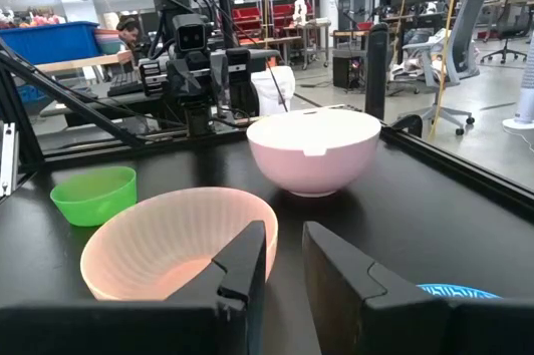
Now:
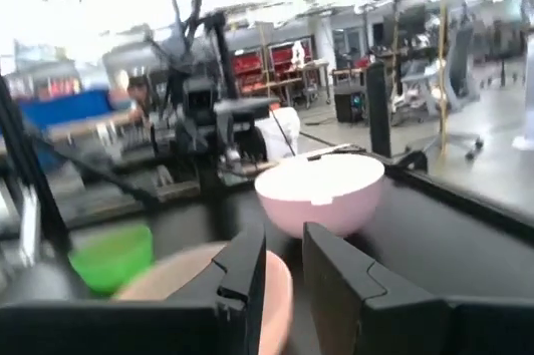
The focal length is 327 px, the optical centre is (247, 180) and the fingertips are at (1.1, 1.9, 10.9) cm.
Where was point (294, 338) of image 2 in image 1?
[275, 281]
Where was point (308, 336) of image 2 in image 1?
[294, 286]
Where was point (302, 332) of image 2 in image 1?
[285, 276]
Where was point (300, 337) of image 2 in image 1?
[282, 282]
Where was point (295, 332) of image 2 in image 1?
[277, 276]
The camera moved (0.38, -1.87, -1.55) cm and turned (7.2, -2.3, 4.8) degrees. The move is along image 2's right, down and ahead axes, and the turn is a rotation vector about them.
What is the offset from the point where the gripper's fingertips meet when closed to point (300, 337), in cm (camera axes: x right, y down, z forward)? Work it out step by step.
Match in image 1: (282, 282)
Lens distortion: small, but the parallax is too slight for a reliable depth
Depth by eye ≈ 32.3 cm
Right of the camera ≈ 5.3 cm
Down from the camera ≈ 15.7 cm
Offset = (right, down, depth) - fingertips = (5.3, 15.7, 32.3) - (1.1, 1.9, 10.9) = (4.2, 13.8, 21.4) cm
If I closed now, would that point be between the fingertips? no
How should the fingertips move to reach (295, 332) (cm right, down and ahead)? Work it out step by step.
Match in image 1: (277, 276)
Lens distortion: small, but the parallax is too slight for a reliable depth
Depth by eye ≈ 33.0 cm
Right of the camera ≈ 4.9 cm
Down from the camera ≈ 15.5 cm
Offset = (right, down, depth) - fingertips = (4.9, 15.5, 33.0) - (1.1, 1.9, 10.9) = (3.8, 13.6, 22.1) cm
If I closed now, would that point be between the fingertips? no
